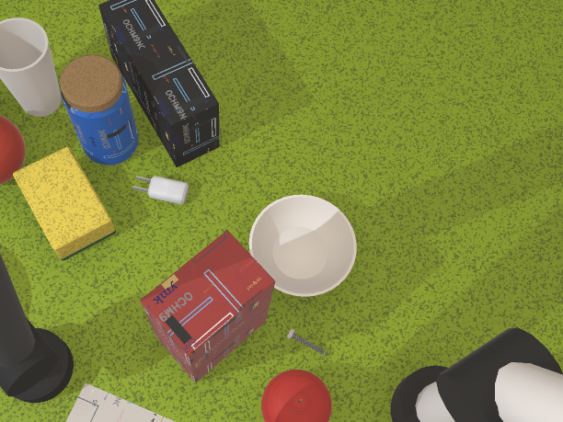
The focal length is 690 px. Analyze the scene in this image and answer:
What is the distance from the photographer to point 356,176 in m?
0.812

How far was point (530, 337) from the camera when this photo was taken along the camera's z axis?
52.7 centimetres

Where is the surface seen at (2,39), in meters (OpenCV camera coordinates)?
(-0.301, -0.184, 0.741)

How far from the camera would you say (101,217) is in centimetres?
72.5

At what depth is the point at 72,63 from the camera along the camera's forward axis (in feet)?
2.253

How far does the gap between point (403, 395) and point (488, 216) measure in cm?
24.7

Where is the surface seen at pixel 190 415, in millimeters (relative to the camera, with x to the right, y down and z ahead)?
(-93, 209, 695)

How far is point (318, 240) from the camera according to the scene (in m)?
0.774

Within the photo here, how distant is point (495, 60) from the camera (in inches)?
35.06

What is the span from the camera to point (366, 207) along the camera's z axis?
2.619 feet

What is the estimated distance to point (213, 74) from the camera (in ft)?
2.787

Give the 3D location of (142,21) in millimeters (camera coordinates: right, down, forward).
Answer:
(-152, -206, 751)

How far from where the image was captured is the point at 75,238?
2.348 feet

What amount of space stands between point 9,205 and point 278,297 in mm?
318

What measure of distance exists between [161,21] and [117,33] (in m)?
0.050

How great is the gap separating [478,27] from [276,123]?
0.307 m
